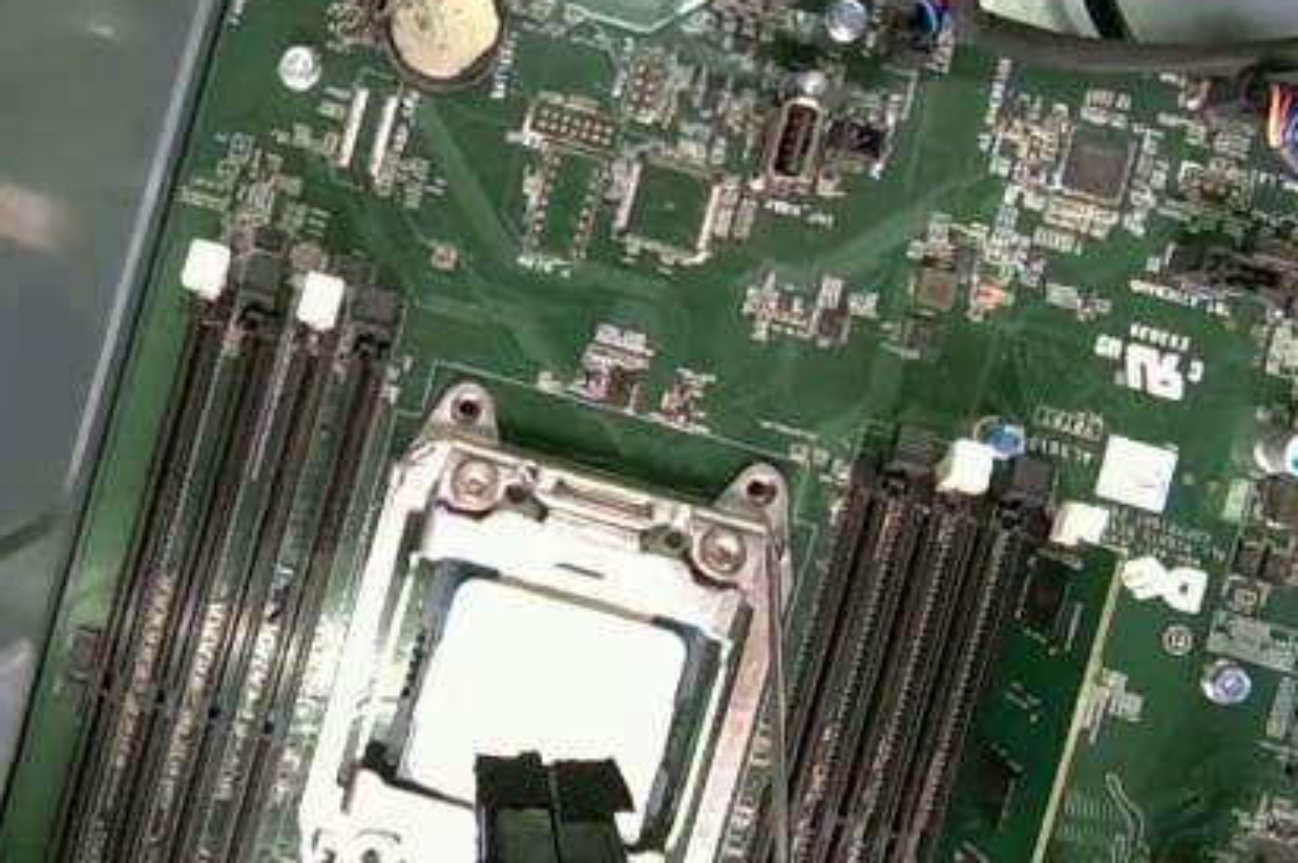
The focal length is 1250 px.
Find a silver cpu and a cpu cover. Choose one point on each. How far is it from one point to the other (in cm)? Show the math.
Silver cpu: at (543, 694), depth ≈ 22.1 cm
Cpu cover: at (603, 496), depth ≈ 22.3 cm
Gap across the image ≈ 3.7 cm
Depth gap = 22.3 - 22.1 = 0.2 cm
Straight-line distance = sqrt(gap across the image^2 + depth gap^2) = sqrt(3.7^2 + 0.2^2) = 3.7 cm
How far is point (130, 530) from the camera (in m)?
0.228
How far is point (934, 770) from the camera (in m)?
0.225
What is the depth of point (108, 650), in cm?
22.6
